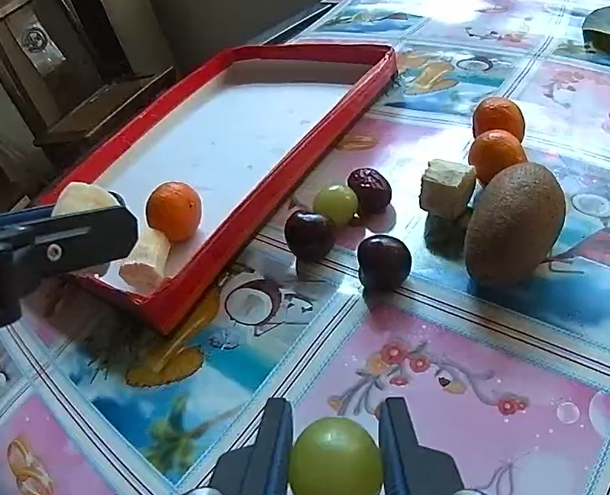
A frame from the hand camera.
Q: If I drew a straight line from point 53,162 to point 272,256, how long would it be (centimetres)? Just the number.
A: 153.6
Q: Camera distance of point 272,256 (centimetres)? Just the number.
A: 25.9
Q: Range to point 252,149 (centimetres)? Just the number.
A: 34.3
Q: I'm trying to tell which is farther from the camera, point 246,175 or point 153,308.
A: point 246,175
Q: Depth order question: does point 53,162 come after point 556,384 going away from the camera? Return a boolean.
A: true
